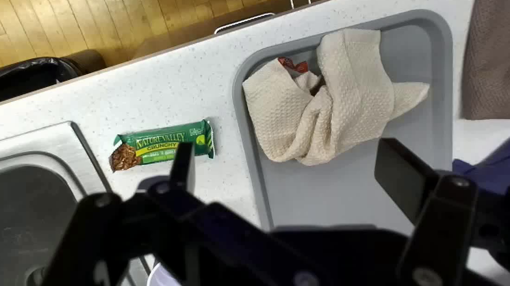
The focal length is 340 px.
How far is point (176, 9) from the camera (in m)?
1.244
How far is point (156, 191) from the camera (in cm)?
11.0
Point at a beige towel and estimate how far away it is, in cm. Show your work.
Position in the image: (310, 127)
Edges: (255, 132), (384, 70)
Apparent span = sqrt((384 - 255)^2 + (132 - 70)^2) = 143 px
Physical span ≈ 18.1 cm
Depth = focal length * physical span / apparent span = 340 * 18.1 / 143 = 43.0 cm
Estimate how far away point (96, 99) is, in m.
0.419
